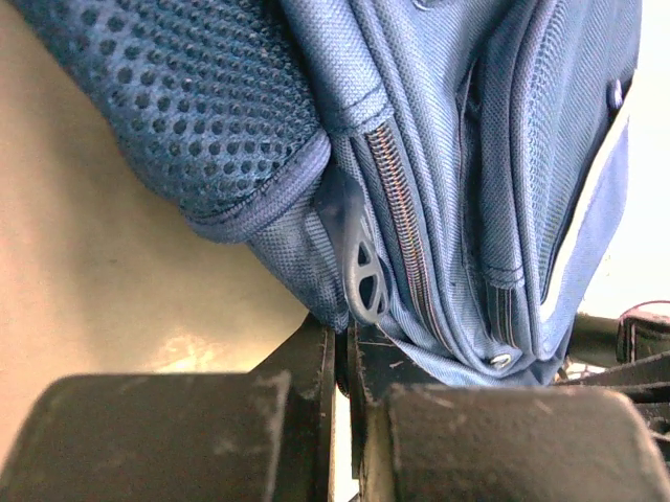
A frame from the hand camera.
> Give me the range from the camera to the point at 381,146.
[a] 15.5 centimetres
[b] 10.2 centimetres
b
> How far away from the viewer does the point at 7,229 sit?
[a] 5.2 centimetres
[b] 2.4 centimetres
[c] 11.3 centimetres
c
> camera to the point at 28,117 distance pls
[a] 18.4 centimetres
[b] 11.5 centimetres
b
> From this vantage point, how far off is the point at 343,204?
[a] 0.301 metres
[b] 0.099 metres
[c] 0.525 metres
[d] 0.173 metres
b
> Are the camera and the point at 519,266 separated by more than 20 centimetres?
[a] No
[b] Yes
a
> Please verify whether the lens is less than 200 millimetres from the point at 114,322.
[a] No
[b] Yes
b
